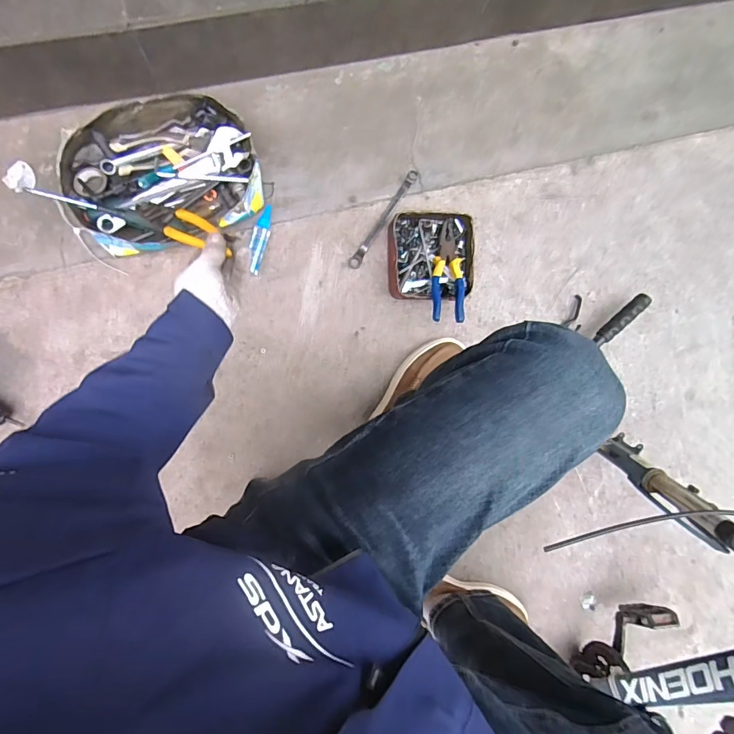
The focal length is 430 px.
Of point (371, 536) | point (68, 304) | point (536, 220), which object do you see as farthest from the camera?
point (536, 220)

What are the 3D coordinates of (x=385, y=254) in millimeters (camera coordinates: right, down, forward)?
(36, -215, 821)

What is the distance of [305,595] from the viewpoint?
0.24m

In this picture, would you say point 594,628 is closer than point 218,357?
No

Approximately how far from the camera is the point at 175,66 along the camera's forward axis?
71.3 centimetres

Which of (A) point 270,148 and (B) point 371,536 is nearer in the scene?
(B) point 371,536

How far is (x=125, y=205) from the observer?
2.340 feet

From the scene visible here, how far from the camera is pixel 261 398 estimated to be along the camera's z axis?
804 mm

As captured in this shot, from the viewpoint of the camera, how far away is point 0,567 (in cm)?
17.1

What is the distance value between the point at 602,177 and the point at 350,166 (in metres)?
0.52

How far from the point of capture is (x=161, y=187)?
2.366ft

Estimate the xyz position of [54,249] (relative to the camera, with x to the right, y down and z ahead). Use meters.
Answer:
(-0.535, -0.201, 0.735)

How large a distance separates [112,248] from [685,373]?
1161 millimetres

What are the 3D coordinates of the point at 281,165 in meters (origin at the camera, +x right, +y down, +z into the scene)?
(-0.157, -0.374, 0.796)

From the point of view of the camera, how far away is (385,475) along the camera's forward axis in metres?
0.37

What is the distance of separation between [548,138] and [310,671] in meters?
0.98

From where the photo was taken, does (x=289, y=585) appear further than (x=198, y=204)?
No

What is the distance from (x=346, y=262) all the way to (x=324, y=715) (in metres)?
0.71

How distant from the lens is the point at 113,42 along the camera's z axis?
637 millimetres

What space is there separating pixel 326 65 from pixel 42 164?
0.53m

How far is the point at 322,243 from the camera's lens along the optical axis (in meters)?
0.81

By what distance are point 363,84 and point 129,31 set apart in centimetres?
39.3

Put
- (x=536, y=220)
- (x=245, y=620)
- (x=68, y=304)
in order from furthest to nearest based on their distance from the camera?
(x=536, y=220)
(x=68, y=304)
(x=245, y=620)
